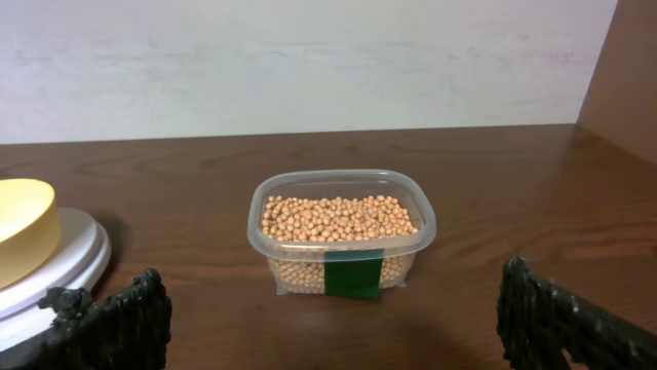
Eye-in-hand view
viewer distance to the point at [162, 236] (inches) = 15
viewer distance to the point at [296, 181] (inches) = 13
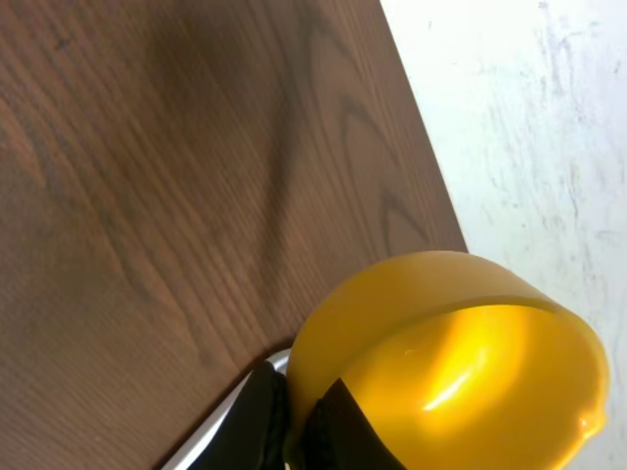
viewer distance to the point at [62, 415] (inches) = 10
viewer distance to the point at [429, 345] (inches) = 5
